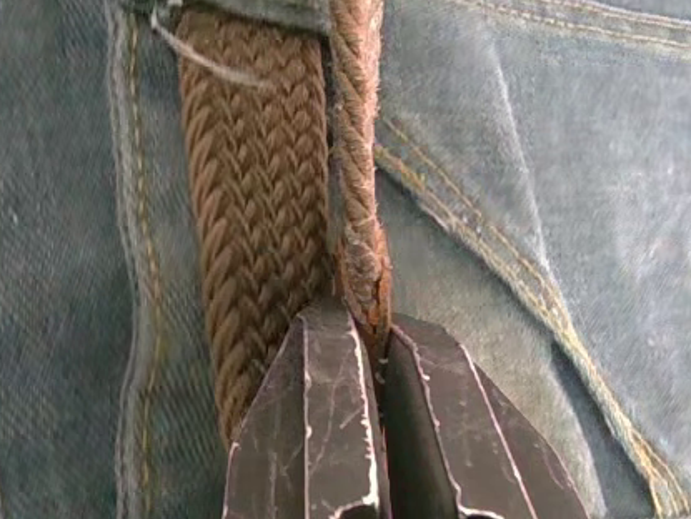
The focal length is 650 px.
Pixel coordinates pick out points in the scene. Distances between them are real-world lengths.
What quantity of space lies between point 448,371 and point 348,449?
0.018 meters

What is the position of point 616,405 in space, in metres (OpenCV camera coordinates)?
(0.063, 0.034, 0.152)

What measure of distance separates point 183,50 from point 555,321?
0.093 metres

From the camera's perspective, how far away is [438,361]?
0.076m

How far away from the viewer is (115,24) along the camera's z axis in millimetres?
101

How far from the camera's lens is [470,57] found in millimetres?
137

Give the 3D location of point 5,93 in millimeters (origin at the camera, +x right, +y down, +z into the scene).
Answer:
(-52, -25, 96)

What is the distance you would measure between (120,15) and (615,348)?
127 mm

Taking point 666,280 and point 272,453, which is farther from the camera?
point 666,280

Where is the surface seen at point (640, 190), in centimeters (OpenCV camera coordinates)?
(7.5, -1.8, 16.7)

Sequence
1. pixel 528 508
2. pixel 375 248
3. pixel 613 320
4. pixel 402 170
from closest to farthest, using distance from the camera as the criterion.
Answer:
pixel 528 508, pixel 375 248, pixel 402 170, pixel 613 320

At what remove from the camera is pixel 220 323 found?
9.4cm

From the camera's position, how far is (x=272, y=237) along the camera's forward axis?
0.095 meters

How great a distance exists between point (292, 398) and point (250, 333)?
0.026m

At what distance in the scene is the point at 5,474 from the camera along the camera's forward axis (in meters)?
0.090

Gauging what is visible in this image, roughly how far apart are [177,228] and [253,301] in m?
0.018

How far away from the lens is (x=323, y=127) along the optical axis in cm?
9.9

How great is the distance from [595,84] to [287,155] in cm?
10.2

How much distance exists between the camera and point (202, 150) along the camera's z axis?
0.096 m

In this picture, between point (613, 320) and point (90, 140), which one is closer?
point (90, 140)

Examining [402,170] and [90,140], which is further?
[402,170]

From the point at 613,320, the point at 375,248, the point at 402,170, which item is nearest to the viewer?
the point at 375,248

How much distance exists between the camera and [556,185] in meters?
0.149
